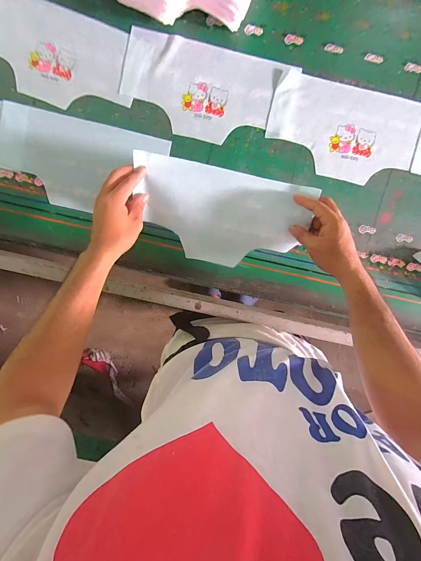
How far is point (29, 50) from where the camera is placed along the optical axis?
1.612 feet

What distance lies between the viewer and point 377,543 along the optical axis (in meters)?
0.156

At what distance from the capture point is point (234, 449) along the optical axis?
0.670ft

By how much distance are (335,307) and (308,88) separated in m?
0.424

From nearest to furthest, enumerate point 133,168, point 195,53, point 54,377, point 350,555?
point 350,555, point 54,377, point 133,168, point 195,53

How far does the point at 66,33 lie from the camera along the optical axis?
48.9 centimetres

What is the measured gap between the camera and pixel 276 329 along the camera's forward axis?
548 millimetres

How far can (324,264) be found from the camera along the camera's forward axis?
42.1cm

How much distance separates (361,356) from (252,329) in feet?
0.628

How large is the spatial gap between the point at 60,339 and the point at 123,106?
44.4 centimetres

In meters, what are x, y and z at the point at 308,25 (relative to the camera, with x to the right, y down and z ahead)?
(0.182, -0.474, 0.479)

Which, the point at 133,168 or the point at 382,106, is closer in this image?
the point at 133,168

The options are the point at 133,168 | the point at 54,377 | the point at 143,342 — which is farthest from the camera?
the point at 143,342

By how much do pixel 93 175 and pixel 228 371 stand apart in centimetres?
45.0

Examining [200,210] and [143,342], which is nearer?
[200,210]

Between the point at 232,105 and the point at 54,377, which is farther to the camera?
the point at 232,105

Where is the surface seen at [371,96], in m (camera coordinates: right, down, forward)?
(0.307, -0.352, 0.492)

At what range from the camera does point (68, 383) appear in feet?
1.210

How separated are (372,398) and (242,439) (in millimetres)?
268

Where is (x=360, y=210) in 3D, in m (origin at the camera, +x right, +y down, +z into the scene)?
(0.299, -0.138, 0.512)

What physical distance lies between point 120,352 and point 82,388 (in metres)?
0.313

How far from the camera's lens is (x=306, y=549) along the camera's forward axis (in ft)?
0.490

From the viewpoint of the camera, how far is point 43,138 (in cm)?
49.8
